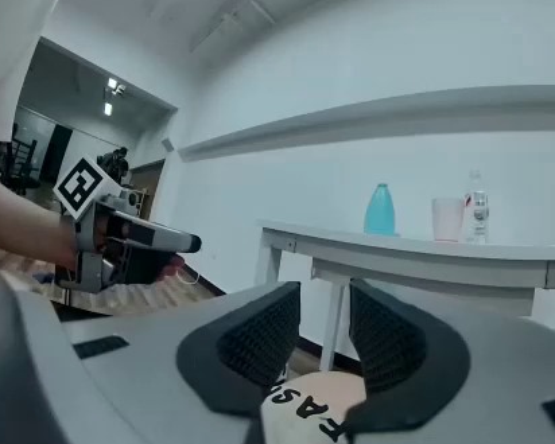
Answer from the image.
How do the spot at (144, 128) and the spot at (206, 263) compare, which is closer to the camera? the spot at (206, 263)
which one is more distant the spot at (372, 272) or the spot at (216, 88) the spot at (216, 88)
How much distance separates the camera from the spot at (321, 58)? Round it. 1.2 m
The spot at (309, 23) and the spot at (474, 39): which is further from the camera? the spot at (309, 23)
